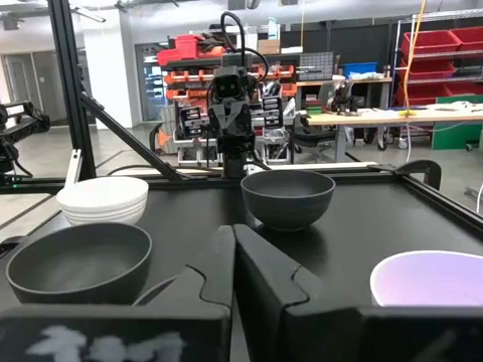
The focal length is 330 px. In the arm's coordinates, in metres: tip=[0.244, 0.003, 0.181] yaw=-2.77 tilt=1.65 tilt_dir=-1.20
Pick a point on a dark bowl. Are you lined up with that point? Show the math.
Dark bowl: pixel (293, 201)
Going straight down, the gripper lands: below the picture
Gap right in the picture ≈ 0.118 m
Gap up in the picture ≈ 0.353 m
Picture right, in the arm's axes = (cos(yaw), sin(yaw)) = (cos(-2.77), sin(-2.77)) = (-0.932, -0.363)
Picture up, in the arm's axes = (-sin(yaw), cos(yaw)) = (0.363, -0.932)
Move = gap right · picture right + gap up · picture up = 0.118 · (-0.932, -0.363) + 0.353 · (0.363, -0.932) = (0.018, -0.372) m
Goal = tip + move = (0.244, 0.003) + (0.018, -0.372) = (0.262, -0.369) m
Length of the move = √(0.018² + (-0.372)²) = 0.372 m
Lined up (within 0.02 m)? 0.372 ≥ 0.02, so no
